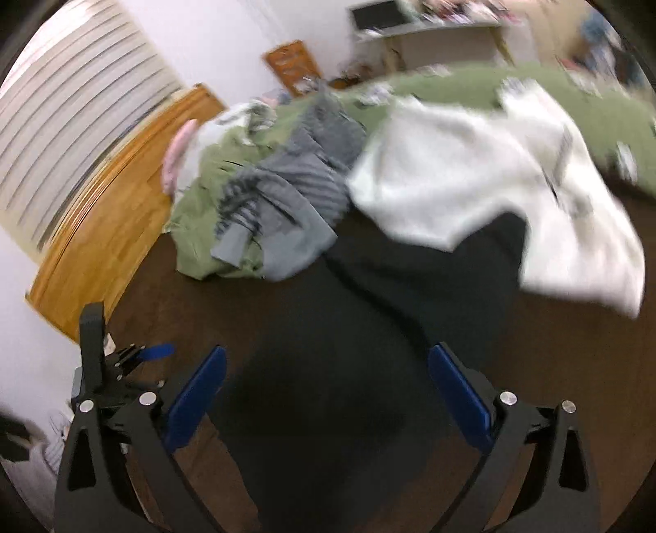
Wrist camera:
Next: the spot at x=422, y=404 or the spot at x=292, y=179, which is closer to the camera? Reply in plain English.
Of the spot at x=422, y=404 and the spot at x=292, y=179, the camera is closer to the spot at x=422, y=404.
Depth check: which is nearer the camera, the spot at x=402, y=187 or the spot at x=414, y=448? Reply in plain English.
Looking at the spot at x=402, y=187 and the spot at x=414, y=448, the camera sits closer to the spot at x=414, y=448.
Compute the depth of the spot at x=440, y=473 in camera coordinates. (Unit: metres) Reply in plain English.
The spot at x=440, y=473 lies at roughly 0.184 metres from the camera.
Estimate how far from the lens the spot at x=446, y=116 is. (Unit: metres) Reply in plain English.
From the viewpoint of this photo, the spot at x=446, y=116 is 0.304 metres away.
How far off is the spot at x=427, y=410 from whoever took this picture (metres)? Reply in plain English.
Along the camera's viewing axis, the spot at x=427, y=410 is 0.224 metres out.
How far apart are the spot at x=446, y=116 and the spot at x=422, y=404 in real space, point to point (metres)? Reply in plain English.
The Euclidean distance from the spot at x=446, y=116 to the spot at x=422, y=404 measures 0.401 metres.
